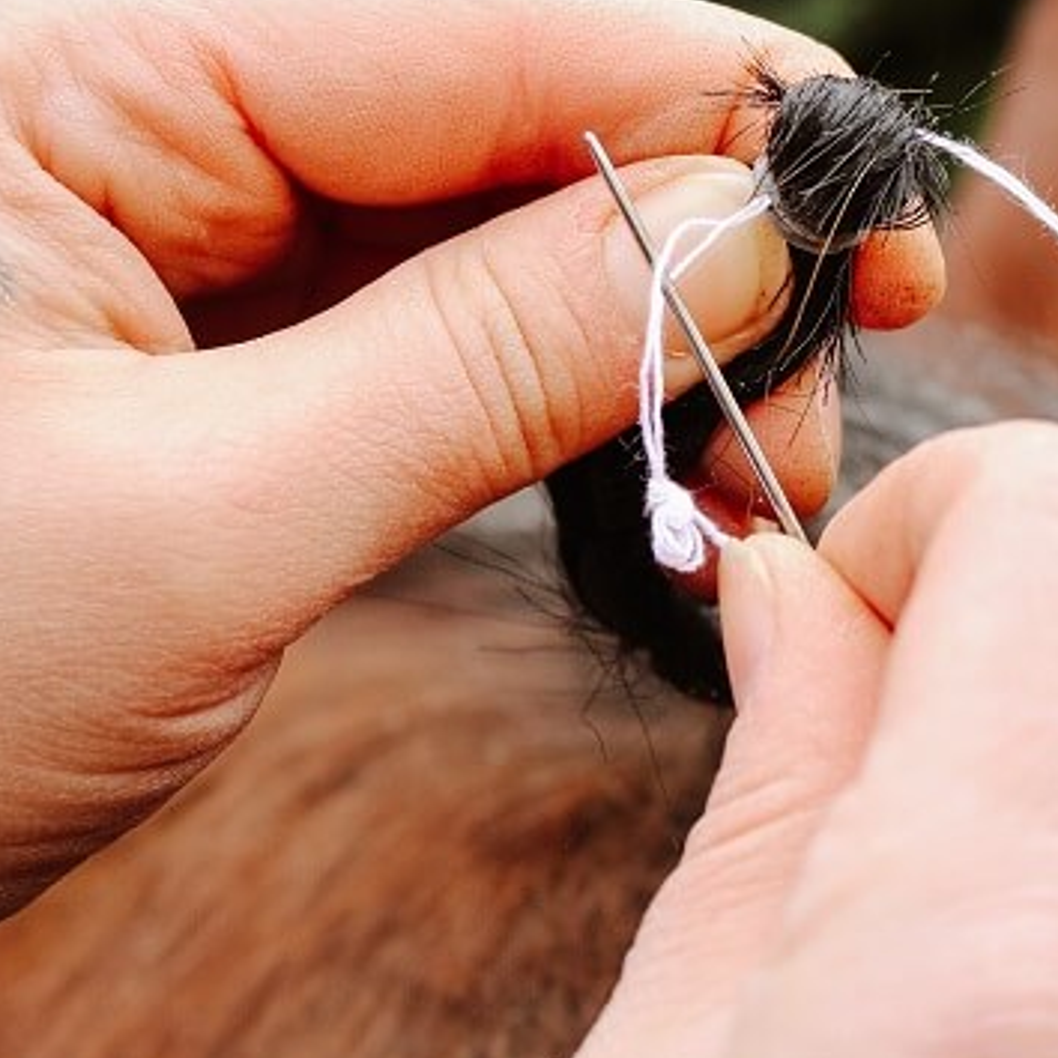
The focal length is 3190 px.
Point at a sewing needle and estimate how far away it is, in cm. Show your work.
Pixel: (697, 348)
Edges: (587, 132), (802, 542)
Apparent size = √((802 - 587)² + (542 - 132)²) = 463 px
Actual size ≈ 4.5 cm
Distance = focal length × actual size / apparent size = 3190 × 4.5 / 463 = 31.0 cm
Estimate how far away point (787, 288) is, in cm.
32.1
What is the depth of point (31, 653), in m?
0.306
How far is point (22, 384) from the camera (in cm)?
31.1
